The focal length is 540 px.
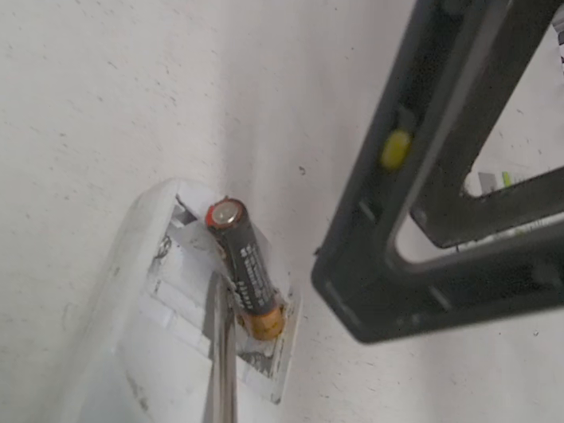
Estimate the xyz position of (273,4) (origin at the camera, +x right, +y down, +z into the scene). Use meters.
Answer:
(-0.004, -0.075, 0.215)

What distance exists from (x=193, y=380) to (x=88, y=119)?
0.07 meters

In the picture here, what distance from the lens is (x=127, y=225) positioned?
0.12 m

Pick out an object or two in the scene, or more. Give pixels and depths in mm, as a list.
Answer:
- screwdriver [228, 405]: 106 mm

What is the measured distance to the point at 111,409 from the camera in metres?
0.09

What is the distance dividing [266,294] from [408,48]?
62 mm

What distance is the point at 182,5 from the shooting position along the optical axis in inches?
6.71

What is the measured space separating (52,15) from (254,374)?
3.80 inches

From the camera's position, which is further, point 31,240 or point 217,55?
point 217,55

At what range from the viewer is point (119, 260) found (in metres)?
0.12

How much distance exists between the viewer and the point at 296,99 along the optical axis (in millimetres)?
209

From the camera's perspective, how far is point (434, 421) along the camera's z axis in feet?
0.75

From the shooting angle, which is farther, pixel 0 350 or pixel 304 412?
pixel 304 412

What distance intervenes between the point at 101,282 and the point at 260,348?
40 mm

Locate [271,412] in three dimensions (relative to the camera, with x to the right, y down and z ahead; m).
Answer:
(-0.003, 0.045, 0.126)

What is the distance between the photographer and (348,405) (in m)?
0.18

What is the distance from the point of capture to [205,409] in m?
0.11
